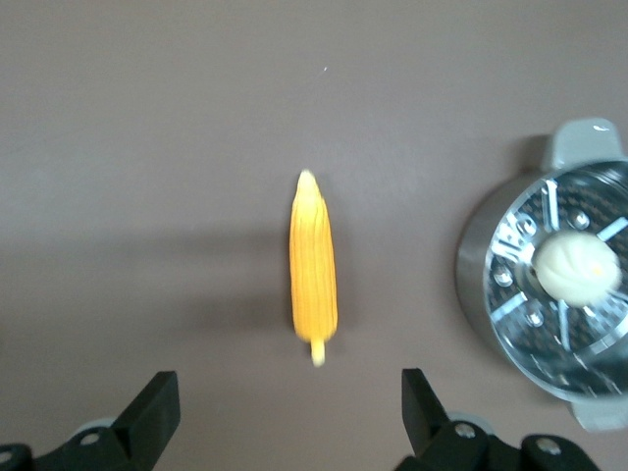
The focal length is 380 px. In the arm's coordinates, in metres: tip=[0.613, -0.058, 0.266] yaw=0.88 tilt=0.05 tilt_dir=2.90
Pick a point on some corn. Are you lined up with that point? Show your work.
Corn: pixel (312, 269)
Going straight down, the gripper lands at: (308, 278)
Offset right in the image ~ 0.004 m
Offset up in the image ~ 0.010 m
Image right, in the arm's axes = (cos(yaw), sin(yaw)) = (cos(0.88), sin(0.88)) = (0.637, 0.771)
Image up, in the arm's axes = (-sin(yaw), cos(yaw)) = (-0.771, 0.637)
Move = offset right * image right + offset up * image up = 0.004 * (0.637, 0.771) + 0.010 * (-0.771, 0.637) = (-0.005, 0.009) m
Target = tip + move = (0.613, -0.058) + (-0.005, 0.009) = (0.608, -0.049) m
Distance to move = sqrt((-0.005)**2 + 0.009**2) = 0.010 m
Lined up (within 0.02 m)? 0.010 < 0.02, so yes
